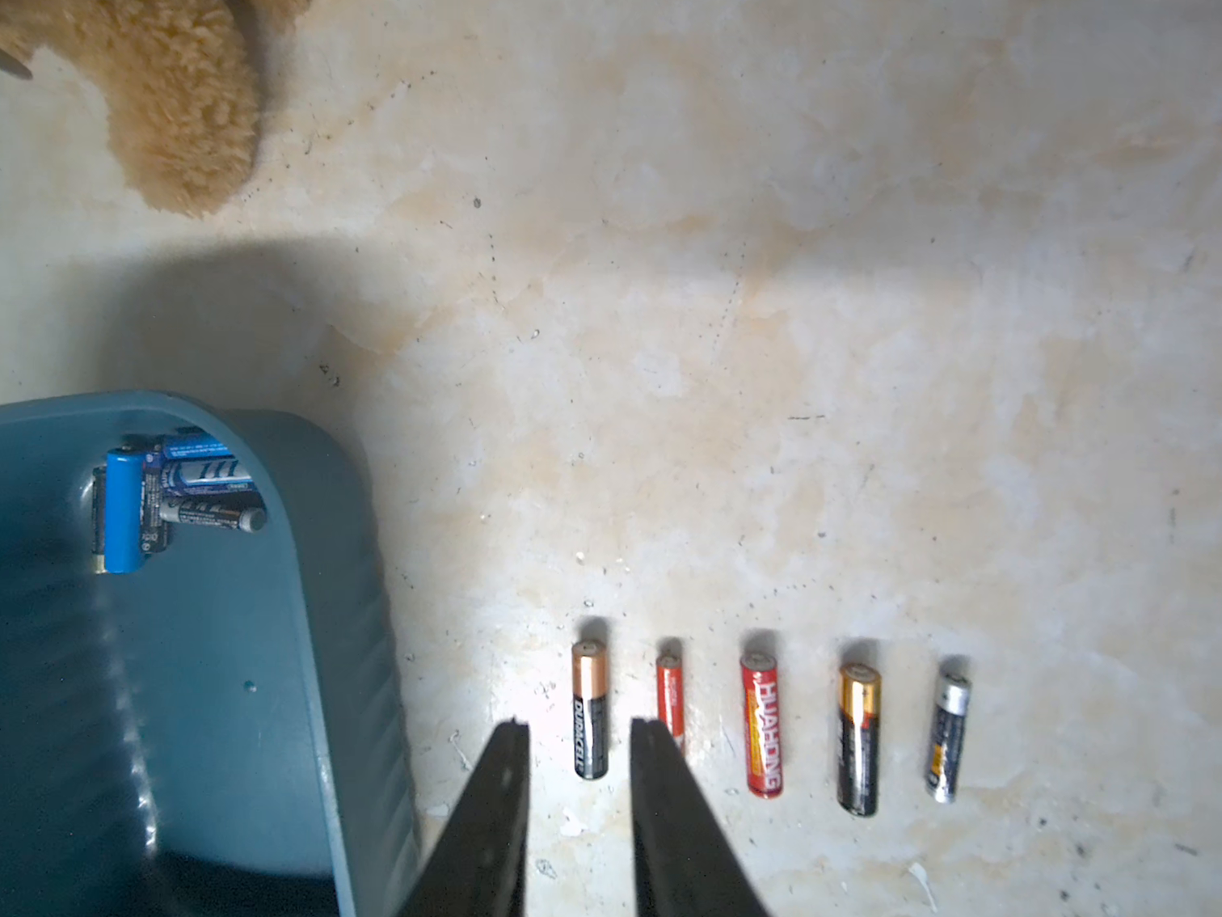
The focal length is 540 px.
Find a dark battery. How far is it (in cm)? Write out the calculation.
Position in the image: (859, 678)
Endpoints: (857, 815), (860, 664)
Apparent size = √((860 − 857)² + (815 − 664)²) = 151 px
Real size ≈ 5.2 cm
Depth = focal length × real size / apparent size = 540 × 5.2 / 151 = 18.6 cm
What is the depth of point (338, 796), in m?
0.168
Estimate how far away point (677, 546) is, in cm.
21.0
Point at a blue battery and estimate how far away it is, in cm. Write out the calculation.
Position in the image: (127, 462)
Endpoints: (122, 573), (124, 450)
Apparent size = √((124 − 122)² + (573 − 450)²) = 123 px
Real size ≈ 4.9 cm
Depth = focal length × real size / apparent size = 540 × 4.9 / 123 = 21.5 cm
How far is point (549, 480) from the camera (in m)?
0.215
